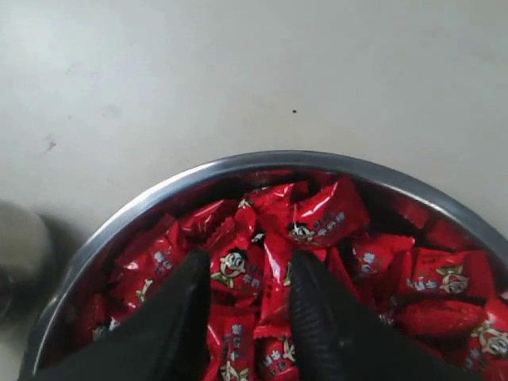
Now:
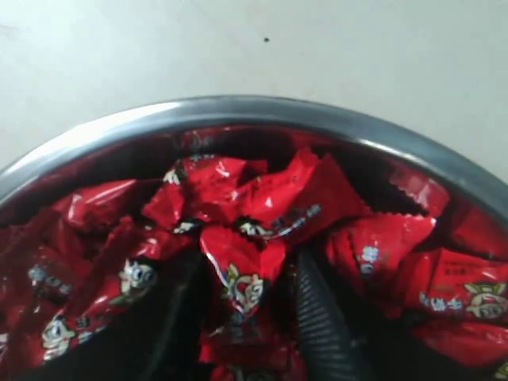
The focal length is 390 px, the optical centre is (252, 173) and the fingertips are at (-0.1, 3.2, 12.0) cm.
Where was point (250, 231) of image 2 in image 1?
[298, 232]
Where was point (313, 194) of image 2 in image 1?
[339, 204]
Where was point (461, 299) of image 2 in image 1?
[435, 280]
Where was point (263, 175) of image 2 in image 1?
[304, 196]
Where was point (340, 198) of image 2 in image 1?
[357, 210]
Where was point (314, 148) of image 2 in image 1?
[336, 179]
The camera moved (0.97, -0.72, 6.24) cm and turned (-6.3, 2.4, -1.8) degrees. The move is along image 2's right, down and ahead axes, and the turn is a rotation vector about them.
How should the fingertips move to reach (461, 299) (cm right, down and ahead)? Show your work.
Match in image 1: (435, 280)
Lens distortion: small
With the camera's turn undone = (435, 280) rotated by (6.3, -2.4, 1.8) degrees = (409, 239)
Shift in y = 239 − 299 = -60 px
Pixels from centre = 239 − 173 = 66 px
Depth = (focal length × move down − pixels from centre × move ahead) ÷ shift = (390 × (-0.72) − 66 × 6.24) ÷ (-60) = (-280.8 − 411.84) ÷ (-60) = -692.64 ÷ (-60) = 11.5 cm
Right of the camera = (x − centre x) × depth ÷ focal length = (461 − 252) × 11.5 ÷ 390 = 6.2 cm
Down from the camera = (y − centre y) × depth ÷ focal length = (299 − 173) × 11.5 ÷ 390 = 3.7 cm
From the fingertips = (right, down, depth) − fingertips = (6.2, 3.7, 11.5) − (-0.1, 3.2, 12.0) = (6.3, 0.5, -0.5) cm
Would closing now pinch that exact spot? no
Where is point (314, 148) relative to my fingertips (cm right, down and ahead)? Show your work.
Match in image 1: (336, 179)
Lens distortion: small
With the camera's turn undone = (336, 179) rotated by (6.3, -2.4, 1.8) degrees = (320, 139)
Shift in y = 139 − 148 = -9 px, too small to triangulate
Depth by eye ≈ 10.6 cm
Right of the camera = (x − centre x) × depth ÷ focal length = (314 − 252) × 10.6 ÷ 390 = 1.7 cm
Down from the camera = (y − centre y) × depth ÷ focal length = (148 − 173) × 10.6 ÷ 390 = -0.7 cm
From the fingertips = (right, down, depth) − fingertips = (1.7, -0.7, 10.6) − (-0.1, 3.2, 12.0) = (1.8, -3.9, -1.4) cm
Would closing now pinch that exact spot? no
